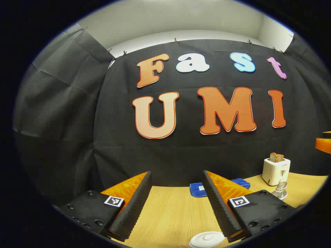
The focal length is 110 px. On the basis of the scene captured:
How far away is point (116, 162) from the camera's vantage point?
2.219 feet

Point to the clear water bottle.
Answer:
[280, 189]

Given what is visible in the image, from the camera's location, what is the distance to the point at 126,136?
0.693m

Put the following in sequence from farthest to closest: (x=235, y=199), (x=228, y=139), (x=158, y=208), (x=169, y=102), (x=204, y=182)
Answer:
(x=169, y=102), (x=228, y=139), (x=158, y=208), (x=204, y=182), (x=235, y=199)

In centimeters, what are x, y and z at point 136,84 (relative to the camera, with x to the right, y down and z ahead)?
(-21.9, -32.7, 73.8)

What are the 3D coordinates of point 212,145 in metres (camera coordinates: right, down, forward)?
(0.266, 0.136, 0.581)

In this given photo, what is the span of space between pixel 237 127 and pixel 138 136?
0.608 m

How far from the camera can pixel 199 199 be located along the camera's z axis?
0.437 m

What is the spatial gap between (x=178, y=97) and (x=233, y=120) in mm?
368

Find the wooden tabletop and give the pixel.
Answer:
[177,213]

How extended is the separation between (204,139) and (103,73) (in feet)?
3.419

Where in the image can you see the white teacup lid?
(207, 239)

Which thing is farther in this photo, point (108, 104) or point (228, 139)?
point (108, 104)

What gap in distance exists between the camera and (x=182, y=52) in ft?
2.366

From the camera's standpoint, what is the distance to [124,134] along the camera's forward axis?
697 millimetres

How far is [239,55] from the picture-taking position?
23.69 inches

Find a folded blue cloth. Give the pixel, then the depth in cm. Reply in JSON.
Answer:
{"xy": [197, 189], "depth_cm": 51.2}

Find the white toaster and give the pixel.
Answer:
(276,171)

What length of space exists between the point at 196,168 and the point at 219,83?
2.086 ft

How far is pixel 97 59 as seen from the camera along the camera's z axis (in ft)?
2.395

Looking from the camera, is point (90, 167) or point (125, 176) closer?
point (90, 167)

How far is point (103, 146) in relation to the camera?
2.203ft
